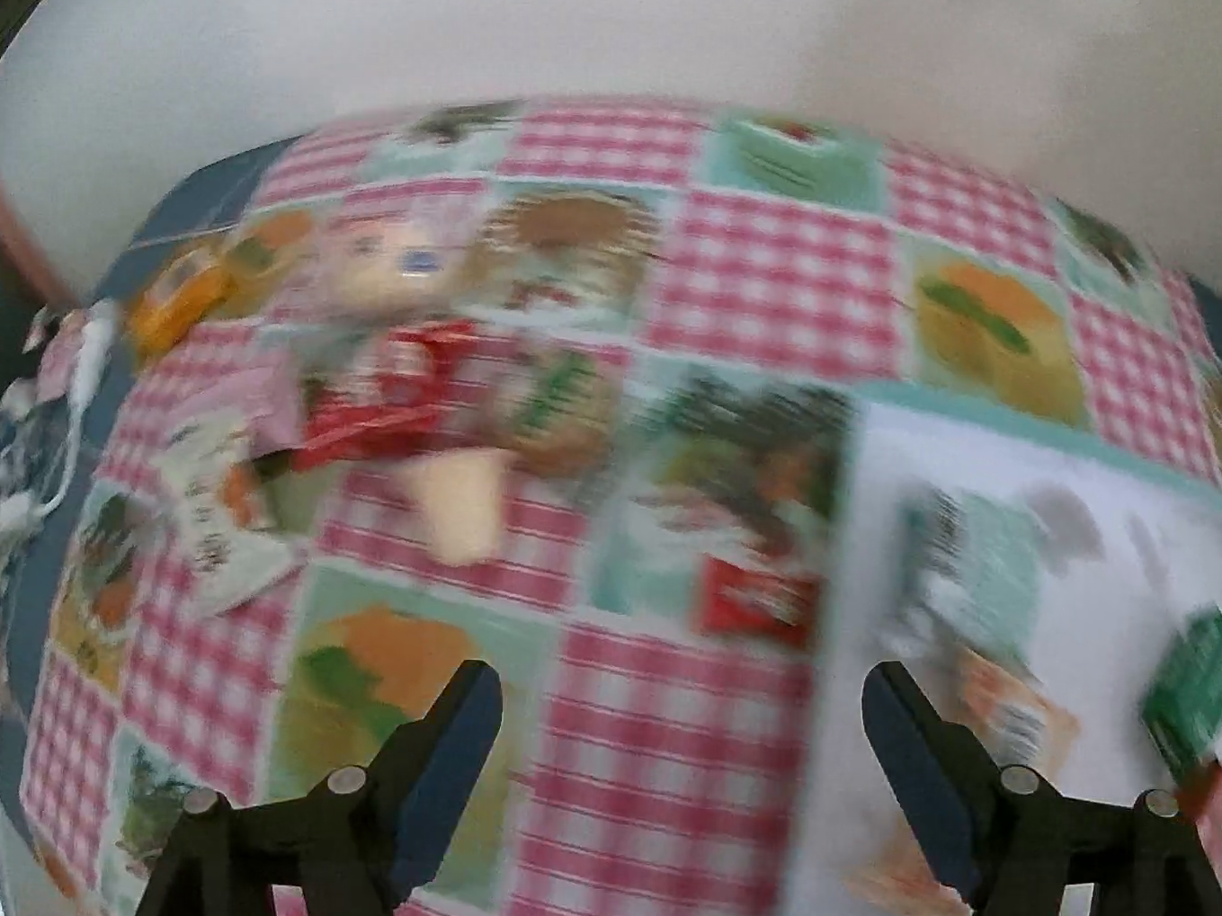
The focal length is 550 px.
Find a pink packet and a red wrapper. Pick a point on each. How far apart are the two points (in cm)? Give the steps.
Pink packet: pixel (263, 393), depth ≈ 20.0 cm
Red wrapper: pixel (743, 600), depth ≈ 18.7 cm
Gap in the image plane ≈ 23.2 cm
Depth gap = 20.0 − 18.7 = 1.3 cm
Straight-line distance = √(gap in the image plane² + depth gap²) = √(23.2² + 1.3²) = 23.2 cm
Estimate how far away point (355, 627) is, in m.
0.190
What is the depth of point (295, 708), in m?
0.176
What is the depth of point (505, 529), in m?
0.207
